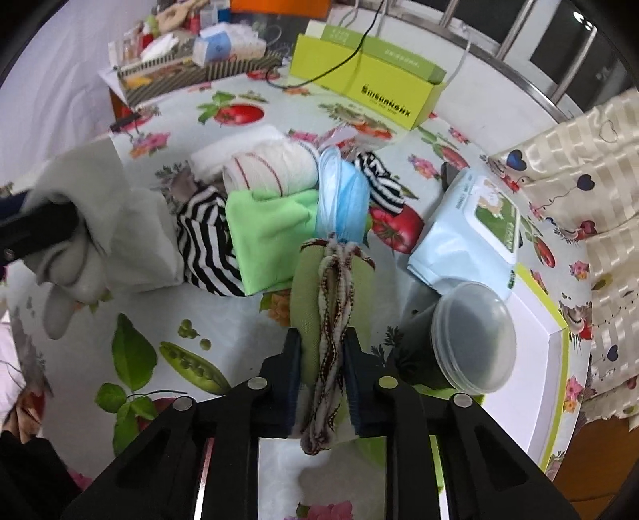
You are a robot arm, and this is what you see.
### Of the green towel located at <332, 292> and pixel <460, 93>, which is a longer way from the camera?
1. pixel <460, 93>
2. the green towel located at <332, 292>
1.

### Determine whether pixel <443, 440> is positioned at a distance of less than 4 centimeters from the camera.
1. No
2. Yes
1.

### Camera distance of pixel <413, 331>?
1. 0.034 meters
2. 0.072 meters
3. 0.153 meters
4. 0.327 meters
3.

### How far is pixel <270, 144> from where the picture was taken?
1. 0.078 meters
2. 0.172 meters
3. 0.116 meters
2.

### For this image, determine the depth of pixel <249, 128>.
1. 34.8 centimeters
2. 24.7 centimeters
2.

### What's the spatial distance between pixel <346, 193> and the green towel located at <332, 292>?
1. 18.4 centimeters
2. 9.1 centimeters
2.

